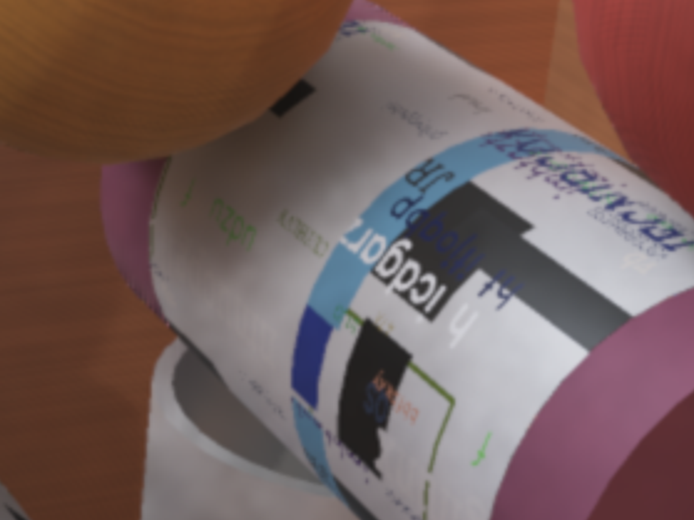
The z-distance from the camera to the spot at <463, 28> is 0.474 m.
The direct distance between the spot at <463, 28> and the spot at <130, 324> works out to 0.090 m.
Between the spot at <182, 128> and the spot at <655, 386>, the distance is 0.078 m.
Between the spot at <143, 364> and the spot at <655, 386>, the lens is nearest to the spot at <655, 386>.
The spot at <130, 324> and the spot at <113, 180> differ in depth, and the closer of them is the spot at <113, 180>.
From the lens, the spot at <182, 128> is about 0.301 m away.
